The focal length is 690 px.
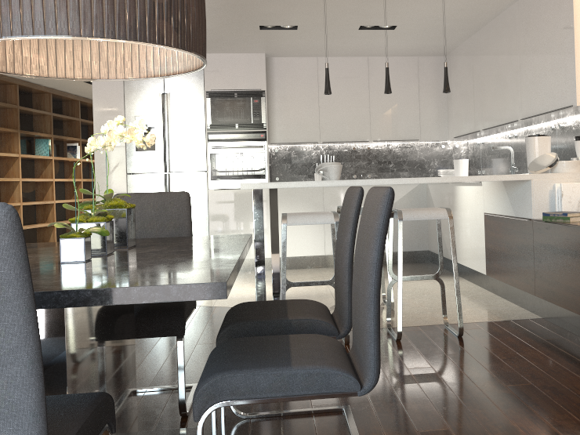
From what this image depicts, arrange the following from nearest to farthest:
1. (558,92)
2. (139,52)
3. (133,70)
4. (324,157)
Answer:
(139,52) < (133,70) < (558,92) < (324,157)

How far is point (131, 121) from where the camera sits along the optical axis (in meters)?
7.94

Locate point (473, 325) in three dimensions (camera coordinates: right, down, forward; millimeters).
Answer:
(1223, 724, 4532)

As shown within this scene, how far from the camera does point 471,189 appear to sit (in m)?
6.11

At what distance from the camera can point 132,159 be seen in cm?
796

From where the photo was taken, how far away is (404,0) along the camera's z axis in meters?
5.64

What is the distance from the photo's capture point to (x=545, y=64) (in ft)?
16.8

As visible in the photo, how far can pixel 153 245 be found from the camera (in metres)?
2.77

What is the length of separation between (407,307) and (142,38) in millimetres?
3691

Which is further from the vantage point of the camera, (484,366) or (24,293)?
(484,366)

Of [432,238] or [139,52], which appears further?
[432,238]

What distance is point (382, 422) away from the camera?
2.84m

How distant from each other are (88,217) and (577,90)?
353cm

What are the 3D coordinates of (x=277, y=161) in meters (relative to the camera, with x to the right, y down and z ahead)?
(-0.15, -0.69, 8.57)

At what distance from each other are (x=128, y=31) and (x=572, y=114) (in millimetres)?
4126

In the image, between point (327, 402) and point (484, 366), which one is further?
point (484, 366)

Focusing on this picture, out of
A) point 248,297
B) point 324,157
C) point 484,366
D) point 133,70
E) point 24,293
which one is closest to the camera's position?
point 24,293

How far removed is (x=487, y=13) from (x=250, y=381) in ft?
17.0

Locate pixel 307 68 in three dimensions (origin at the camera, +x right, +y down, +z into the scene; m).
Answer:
(0.21, -1.78, 8.19)

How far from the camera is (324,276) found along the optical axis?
24.1 feet

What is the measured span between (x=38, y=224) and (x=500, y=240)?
277 inches

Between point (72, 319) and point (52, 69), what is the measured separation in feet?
3.27

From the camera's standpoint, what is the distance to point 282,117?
8.21 metres
